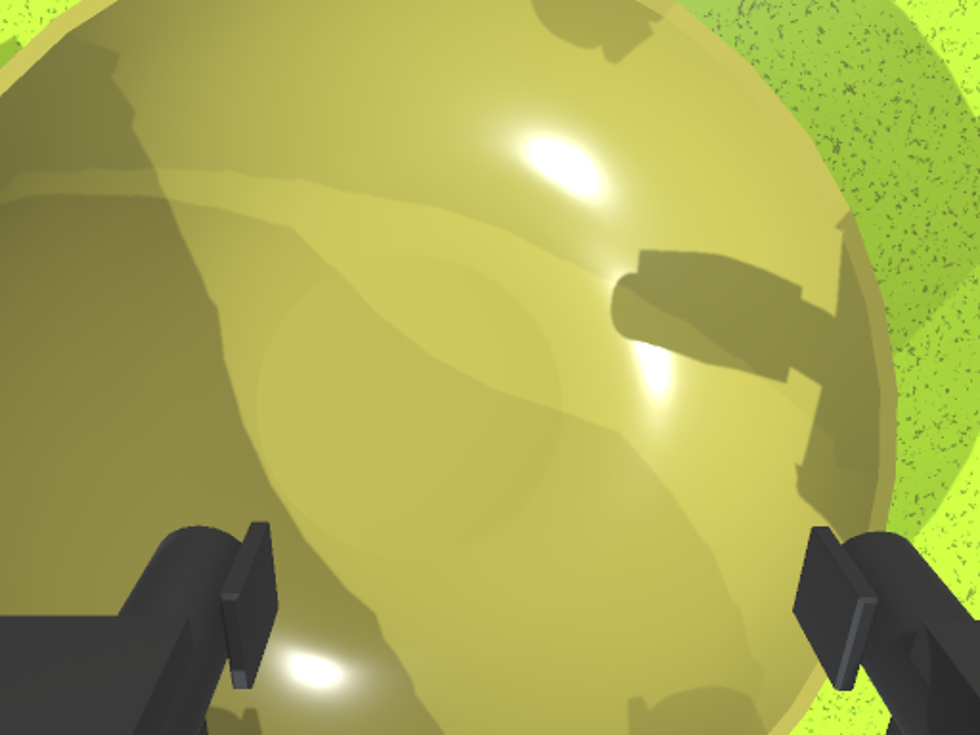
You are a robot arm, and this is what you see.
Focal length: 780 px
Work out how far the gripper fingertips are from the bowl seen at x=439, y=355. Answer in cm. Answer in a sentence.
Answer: The bowl seen at x=439, y=355 is located 8.2 cm from the end effector's fingertips.
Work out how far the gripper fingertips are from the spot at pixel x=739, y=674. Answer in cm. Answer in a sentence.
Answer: The spot at pixel x=739, y=674 is located 7.0 cm from the end effector's fingertips.
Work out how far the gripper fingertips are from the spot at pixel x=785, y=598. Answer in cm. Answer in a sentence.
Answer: The spot at pixel x=785, y=598 is located 7.0 cm from the end effector's fingertips.
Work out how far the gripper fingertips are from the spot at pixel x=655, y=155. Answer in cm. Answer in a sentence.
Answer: The spot at pixel x=655, y=155 is located 8.9 cm from the end effector's fingertips.
